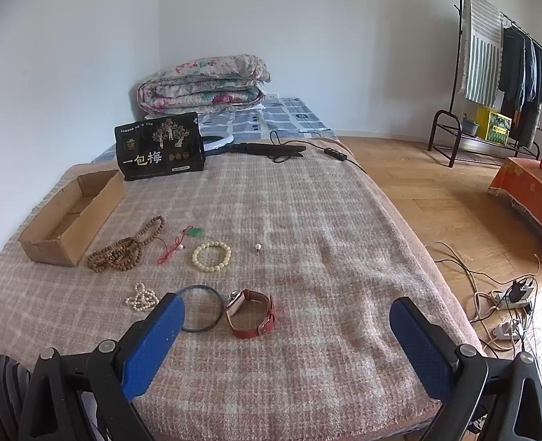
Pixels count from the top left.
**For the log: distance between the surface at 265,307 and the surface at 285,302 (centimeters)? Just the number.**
2.6

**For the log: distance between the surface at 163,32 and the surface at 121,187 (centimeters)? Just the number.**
154.9

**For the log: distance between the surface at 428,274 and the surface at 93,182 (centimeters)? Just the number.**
74.3

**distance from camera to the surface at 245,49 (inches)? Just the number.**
56.4

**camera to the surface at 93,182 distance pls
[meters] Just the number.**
0.509

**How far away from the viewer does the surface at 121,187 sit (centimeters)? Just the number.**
50.3

